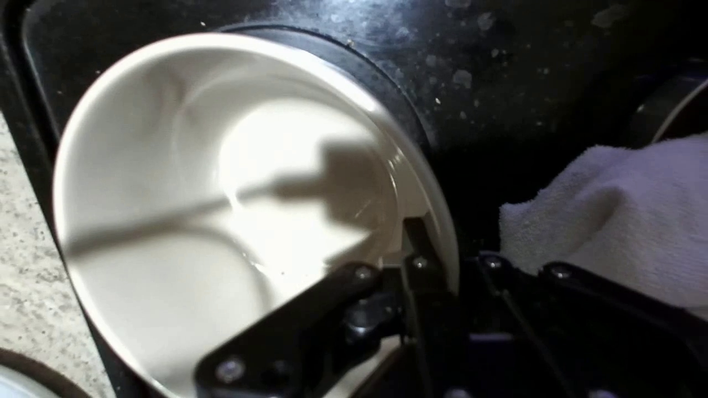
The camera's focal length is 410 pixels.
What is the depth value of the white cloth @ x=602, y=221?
I'd say 16.0 cm.
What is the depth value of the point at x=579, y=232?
I'd say 16.7 cm.
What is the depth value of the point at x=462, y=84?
I'd say 22.2 cm.
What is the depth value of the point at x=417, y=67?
I'd say 22.1 cm.
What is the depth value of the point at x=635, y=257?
I'd say 15.2 cm.
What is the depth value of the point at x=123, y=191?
I'd say 17.2 cm.
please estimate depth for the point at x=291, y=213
22.5 cm.
